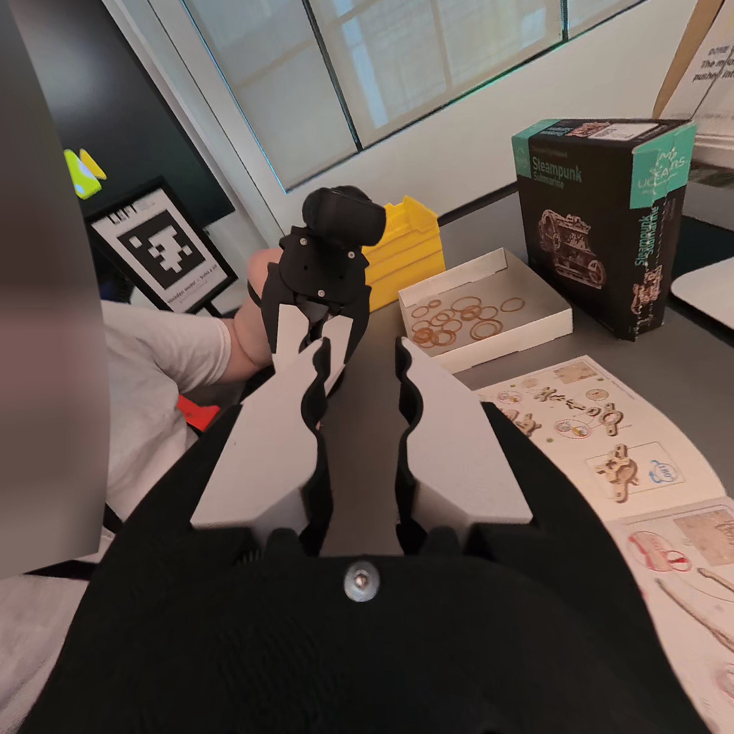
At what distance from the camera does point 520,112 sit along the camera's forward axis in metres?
2.320

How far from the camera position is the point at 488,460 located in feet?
0.248

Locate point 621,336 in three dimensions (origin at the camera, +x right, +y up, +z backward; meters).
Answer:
(0.246, 0.029, -0.297)

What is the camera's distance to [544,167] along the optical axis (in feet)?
1.005

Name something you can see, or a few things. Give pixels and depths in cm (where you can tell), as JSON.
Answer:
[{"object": "yellow bin", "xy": [405, 246], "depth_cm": 47.9}, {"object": "white tray", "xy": [532, 317]}, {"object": "dark model box", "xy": [595, 234], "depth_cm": 27.0}, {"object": "open instruction booklet", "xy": [595, 445], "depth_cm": 22.8}]

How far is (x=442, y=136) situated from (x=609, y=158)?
2758 mm

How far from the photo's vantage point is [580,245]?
29.8 cm

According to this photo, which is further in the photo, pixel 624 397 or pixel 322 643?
pixel 624 397

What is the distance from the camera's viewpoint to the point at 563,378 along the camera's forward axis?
0.954ft

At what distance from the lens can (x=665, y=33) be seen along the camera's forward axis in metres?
2.072

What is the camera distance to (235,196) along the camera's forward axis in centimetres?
242.0

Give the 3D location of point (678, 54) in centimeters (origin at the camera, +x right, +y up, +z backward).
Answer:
(25.7, 25.8, -25.4)

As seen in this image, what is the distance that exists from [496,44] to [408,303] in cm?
282.5

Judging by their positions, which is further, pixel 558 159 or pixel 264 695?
pixel 558 159

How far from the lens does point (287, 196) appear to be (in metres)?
2.615

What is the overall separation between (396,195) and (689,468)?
285.0 centimetres

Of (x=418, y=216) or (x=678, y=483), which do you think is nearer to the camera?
(x=678, y=483)

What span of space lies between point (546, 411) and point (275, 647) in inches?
11.12
